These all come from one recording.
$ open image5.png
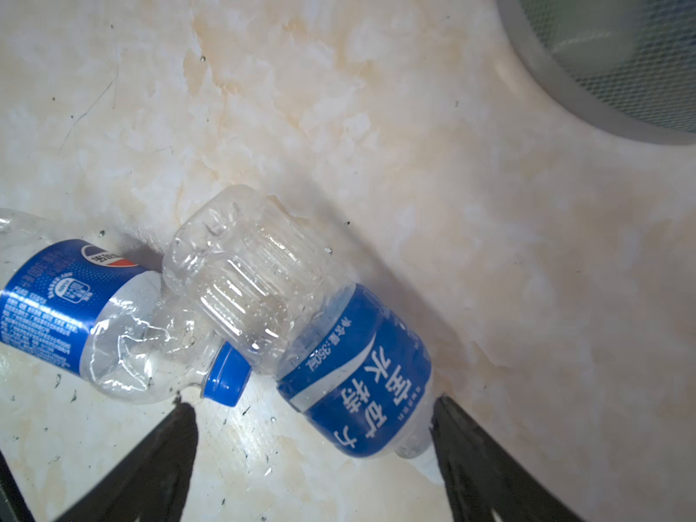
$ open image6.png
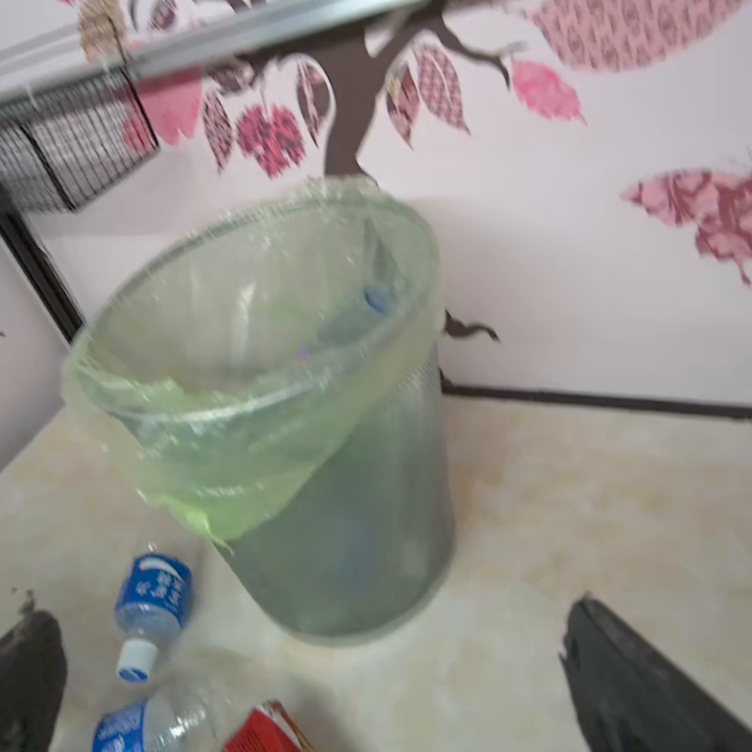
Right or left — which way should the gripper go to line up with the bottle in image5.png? left
